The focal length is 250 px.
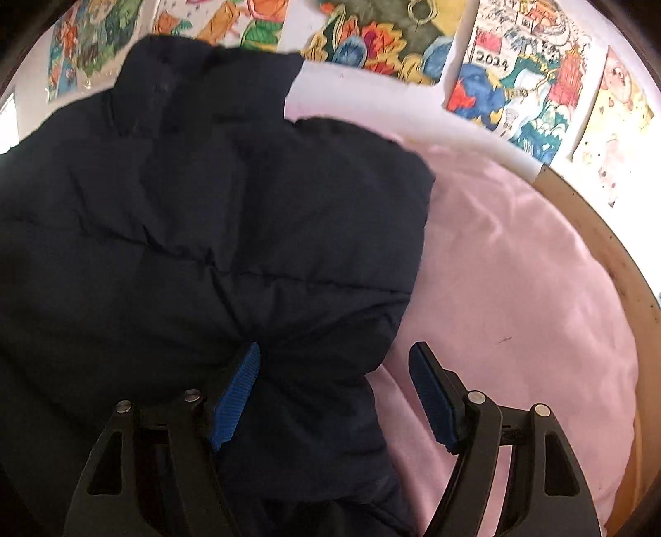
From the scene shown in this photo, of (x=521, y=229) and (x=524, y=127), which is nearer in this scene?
(x=521, y=229)

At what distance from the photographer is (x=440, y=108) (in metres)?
0.352

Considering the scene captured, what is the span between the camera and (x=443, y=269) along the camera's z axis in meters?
0.150

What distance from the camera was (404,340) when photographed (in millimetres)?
127

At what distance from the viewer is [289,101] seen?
34.2 cm

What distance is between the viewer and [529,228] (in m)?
0.160

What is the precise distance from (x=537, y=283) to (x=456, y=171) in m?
0.141

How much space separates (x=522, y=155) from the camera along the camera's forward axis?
1.208 ft

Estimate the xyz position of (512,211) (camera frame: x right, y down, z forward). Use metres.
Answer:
(0.155, -0.059, 0.174)

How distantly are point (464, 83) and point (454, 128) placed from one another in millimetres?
96

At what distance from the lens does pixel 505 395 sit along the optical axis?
0.353 ft

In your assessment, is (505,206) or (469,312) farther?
(505,206)

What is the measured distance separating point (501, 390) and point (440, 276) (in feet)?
0.262

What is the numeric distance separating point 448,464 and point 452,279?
10.7 centimetres

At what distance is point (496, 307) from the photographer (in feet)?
0.437

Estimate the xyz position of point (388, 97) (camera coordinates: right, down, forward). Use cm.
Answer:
(10.0, -32.1, 35.6)

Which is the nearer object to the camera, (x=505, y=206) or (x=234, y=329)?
(x=234, y=329)

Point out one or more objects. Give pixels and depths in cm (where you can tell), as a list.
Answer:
- jacket (198, 231)
- pink sheet (517, 289): 13.6 cm
